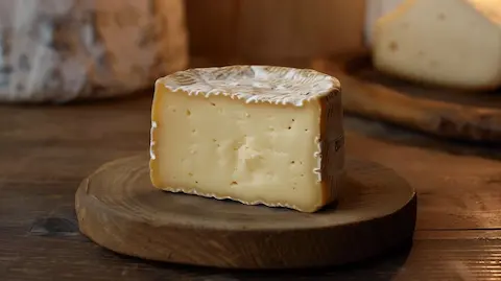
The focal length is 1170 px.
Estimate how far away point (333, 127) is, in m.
0.73
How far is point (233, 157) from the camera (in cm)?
73.9
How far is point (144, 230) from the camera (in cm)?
69.6
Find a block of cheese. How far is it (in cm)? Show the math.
Location: (248, 135)
Opposite edges: (152, 126), (342, 145)
Apparent size = √((342 − 152)² + (145 − 126)²) = 191 px
Real size ≈ 12.0 cm
Distance from the camera = focal length × real size / apparent size = 1170 × 12.0 / 191 = 73.5 cm
